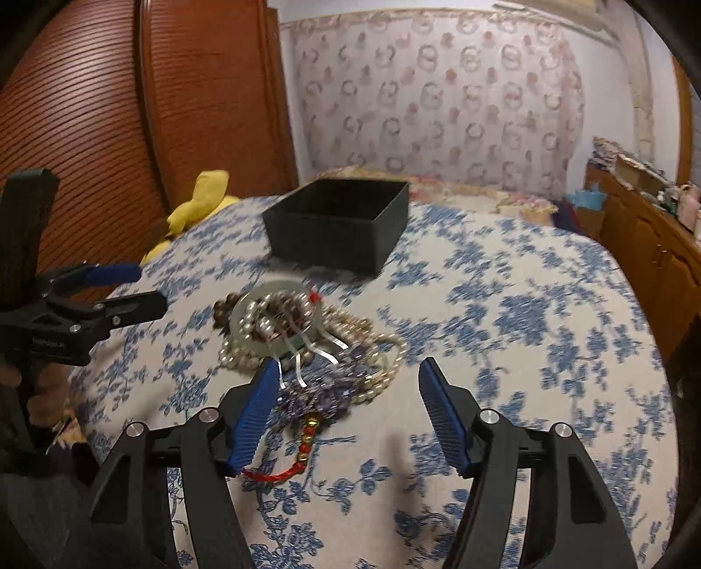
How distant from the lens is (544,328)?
18.1 centimetres

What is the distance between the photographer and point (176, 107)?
2.128ft

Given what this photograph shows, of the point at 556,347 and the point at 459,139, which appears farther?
the point at 459,139

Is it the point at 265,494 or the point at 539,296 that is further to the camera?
the point at 539,296

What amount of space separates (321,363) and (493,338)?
13.1 cm

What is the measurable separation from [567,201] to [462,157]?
871mm

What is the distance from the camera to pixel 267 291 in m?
0.216

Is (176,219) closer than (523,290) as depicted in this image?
No

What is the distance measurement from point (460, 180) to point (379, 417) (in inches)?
85.41

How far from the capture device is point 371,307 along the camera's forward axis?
225 millimetres

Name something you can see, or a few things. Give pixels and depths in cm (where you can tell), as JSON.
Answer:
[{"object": "silver hair comb", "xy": [316, 350], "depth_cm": 18.7}, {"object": "wooden shutter wall", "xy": [88, 131]}, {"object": "yellow plush toy", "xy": [197, 201], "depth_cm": 63.2}, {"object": "open black box", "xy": [338, 225], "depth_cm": 23.5}, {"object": "pale green jade bangle", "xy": [239, 313]}]

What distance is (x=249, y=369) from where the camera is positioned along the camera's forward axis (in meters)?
0.187

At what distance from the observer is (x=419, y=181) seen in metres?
1.342

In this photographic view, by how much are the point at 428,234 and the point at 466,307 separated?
0.424 feet

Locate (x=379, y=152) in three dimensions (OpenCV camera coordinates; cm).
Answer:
(24.9, -116.4, 198.3)

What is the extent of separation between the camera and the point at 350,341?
0.187 meters

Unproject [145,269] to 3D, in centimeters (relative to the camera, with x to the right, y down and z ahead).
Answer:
(-32.4, -4.1, 33.9)

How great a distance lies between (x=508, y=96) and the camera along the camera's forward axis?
128.6 centimetres
